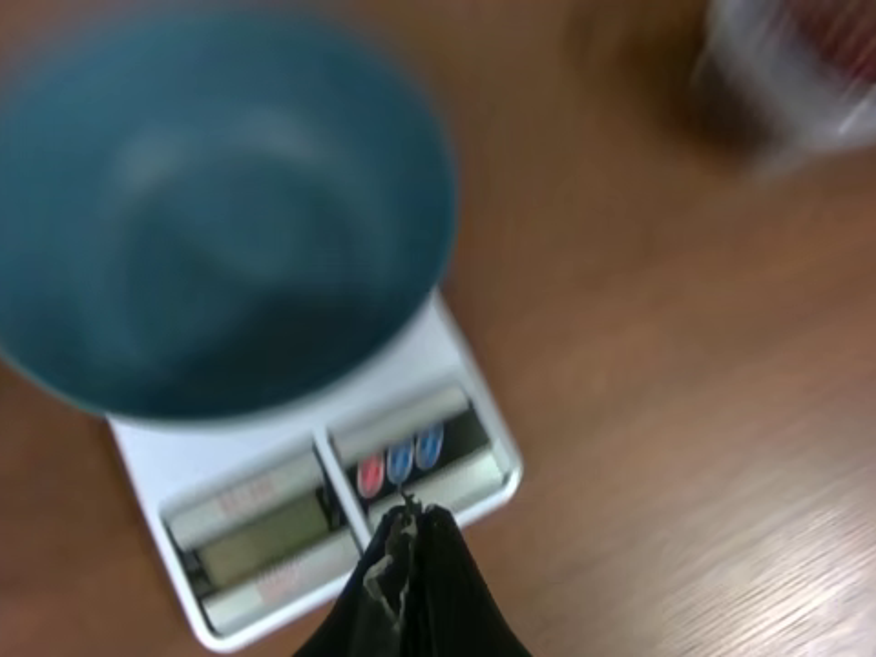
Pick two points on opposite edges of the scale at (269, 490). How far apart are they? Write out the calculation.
Physical size: about 15.6 cm
Opposite edges: (156, 541), (491, 401)
Size in the image = sqrt((491 - 156)^2 + (541 - 401)^2) = 363 px
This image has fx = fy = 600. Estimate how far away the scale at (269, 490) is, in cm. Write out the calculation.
Distance = focal length * physical size / size in the image = 600 * 15.6 / 363 = 25.8 cm
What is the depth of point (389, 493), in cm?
26.3
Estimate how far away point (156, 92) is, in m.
0.245
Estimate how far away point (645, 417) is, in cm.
30.9
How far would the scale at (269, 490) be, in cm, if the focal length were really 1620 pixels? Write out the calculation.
Distance = focal length * physical size / size in the image = 1620 * 15.6 / 363 = 69.6 cm
